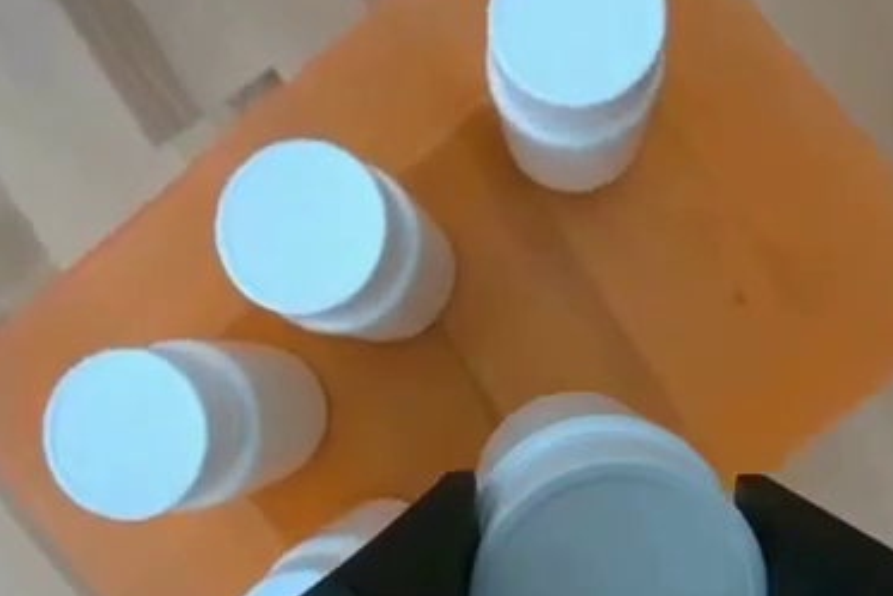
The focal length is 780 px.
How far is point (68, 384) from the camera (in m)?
0.160
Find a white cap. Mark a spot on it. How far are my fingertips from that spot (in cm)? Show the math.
Where the fingertips would meet: pixel (610, 509), depth ≈ 11.0 cm
White cap: pixel (125, 422), depth ≈ 15.9 cm
Forward = object depth − fingertip depth = 15.9 − 11.0 = 4.9 cm
Right of the fingertips ≈ -9.5 cm
Down from the fingertips ≈ -0.9 cm
Straight-line distance = √(forward² + right² + down²) = √(4.9² + (-9.5)² + (-0.9)²) = 10.7 cm
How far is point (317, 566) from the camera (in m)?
0.160
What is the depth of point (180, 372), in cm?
16.0
